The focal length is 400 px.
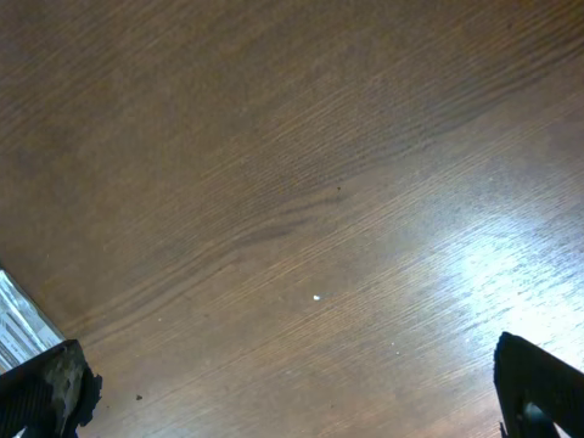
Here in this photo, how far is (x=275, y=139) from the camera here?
0.292 metres

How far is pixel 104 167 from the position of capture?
0.294 metres

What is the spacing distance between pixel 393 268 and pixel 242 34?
0.686 feet

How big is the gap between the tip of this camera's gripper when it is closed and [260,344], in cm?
24.9

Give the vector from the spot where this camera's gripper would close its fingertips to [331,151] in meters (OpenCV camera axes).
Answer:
(0.033, -0.085, 0.201)

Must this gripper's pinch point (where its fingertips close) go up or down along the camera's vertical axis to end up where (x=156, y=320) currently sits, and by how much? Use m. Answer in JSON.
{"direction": "down", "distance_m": 0.050}

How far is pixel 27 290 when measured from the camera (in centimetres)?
31.5

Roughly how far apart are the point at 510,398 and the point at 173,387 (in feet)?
1.037

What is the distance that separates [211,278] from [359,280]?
119 mm

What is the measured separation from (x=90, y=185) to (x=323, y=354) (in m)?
0.233

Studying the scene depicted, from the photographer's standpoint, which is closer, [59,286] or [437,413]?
[59,286]

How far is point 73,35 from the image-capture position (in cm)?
27.1

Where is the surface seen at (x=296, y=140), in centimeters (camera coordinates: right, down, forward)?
(0.3, -5.8, 29.3)

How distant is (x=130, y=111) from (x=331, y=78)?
14.8 cm

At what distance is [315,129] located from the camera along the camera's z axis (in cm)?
29.2

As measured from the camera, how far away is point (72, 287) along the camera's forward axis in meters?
0.316

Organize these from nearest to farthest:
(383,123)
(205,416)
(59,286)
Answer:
(383,123) < (59,286) < (205,416)

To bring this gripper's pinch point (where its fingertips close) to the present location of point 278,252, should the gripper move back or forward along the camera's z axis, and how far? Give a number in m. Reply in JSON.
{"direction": "forward", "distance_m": 0.218}

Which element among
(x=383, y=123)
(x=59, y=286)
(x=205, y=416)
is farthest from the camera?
(x=205, y=416)

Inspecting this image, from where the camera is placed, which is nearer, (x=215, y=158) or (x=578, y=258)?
(x=215, y=158)

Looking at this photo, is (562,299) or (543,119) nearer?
(543,119)

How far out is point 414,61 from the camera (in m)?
0.282

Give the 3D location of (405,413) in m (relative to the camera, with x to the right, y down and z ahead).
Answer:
(0.100, 0.171, 0.351)

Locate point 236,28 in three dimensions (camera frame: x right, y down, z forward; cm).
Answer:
(-3.9, -13.4, 27.4)

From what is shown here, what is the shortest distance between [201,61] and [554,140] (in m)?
0.265

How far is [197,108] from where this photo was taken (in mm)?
286

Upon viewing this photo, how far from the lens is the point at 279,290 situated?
0.321 m
